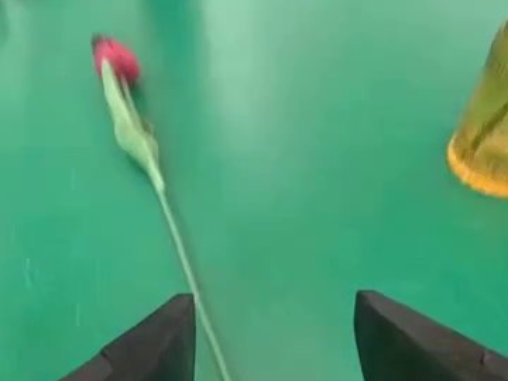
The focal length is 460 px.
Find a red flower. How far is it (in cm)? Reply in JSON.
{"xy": [110, 51], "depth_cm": 35.4}
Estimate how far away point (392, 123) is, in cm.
34.1
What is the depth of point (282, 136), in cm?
33.9
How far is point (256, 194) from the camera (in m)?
0.309
